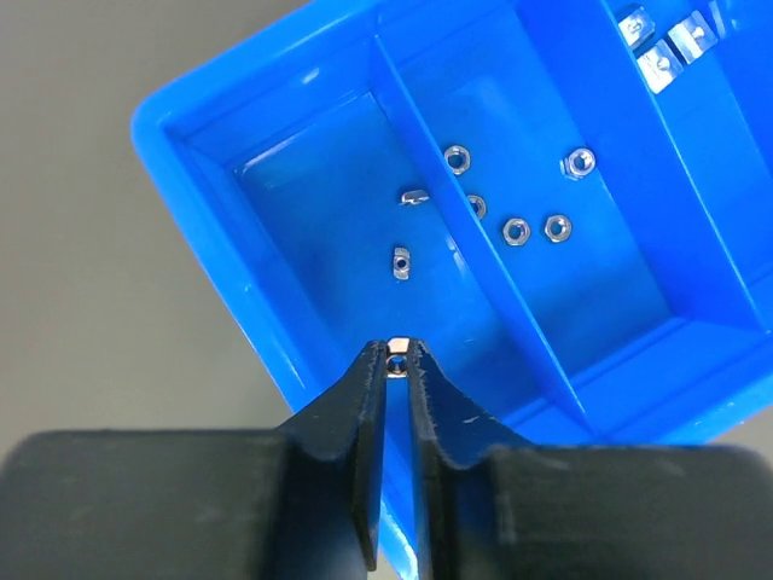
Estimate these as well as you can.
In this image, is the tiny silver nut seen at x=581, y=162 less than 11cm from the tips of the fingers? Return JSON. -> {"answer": false}
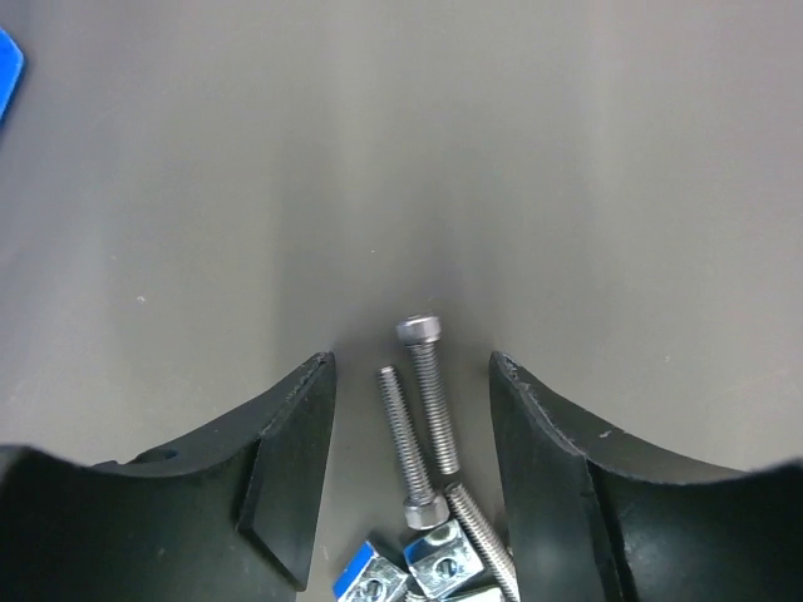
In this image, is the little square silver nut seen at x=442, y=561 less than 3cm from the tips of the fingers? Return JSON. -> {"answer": false}
